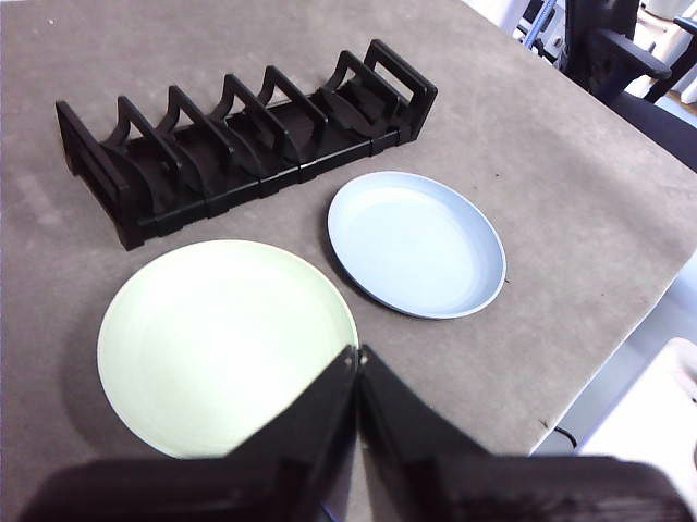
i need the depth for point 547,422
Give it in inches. Its depth is about 18.0 in.
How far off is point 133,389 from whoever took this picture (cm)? Around 36.8 cm.
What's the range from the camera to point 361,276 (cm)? Maybe 49.9 cm.
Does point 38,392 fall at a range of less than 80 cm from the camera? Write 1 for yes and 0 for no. 1
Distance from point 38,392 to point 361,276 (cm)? I get 28.4 cm.
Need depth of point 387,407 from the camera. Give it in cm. Estimated at 9.5 cm.
